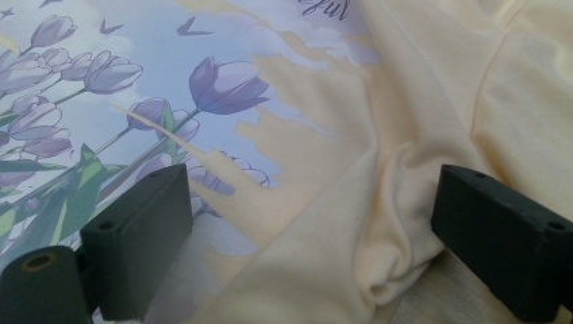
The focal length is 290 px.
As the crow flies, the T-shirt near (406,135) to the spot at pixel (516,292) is 63 mm.
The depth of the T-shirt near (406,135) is 111 mm.
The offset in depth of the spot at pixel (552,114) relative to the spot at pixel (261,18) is -41 mm.
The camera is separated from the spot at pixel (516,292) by 61 mm.
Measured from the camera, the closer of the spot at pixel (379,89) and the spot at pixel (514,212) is the spot at pixel (514,212).
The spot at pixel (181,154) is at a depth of 111 mm.
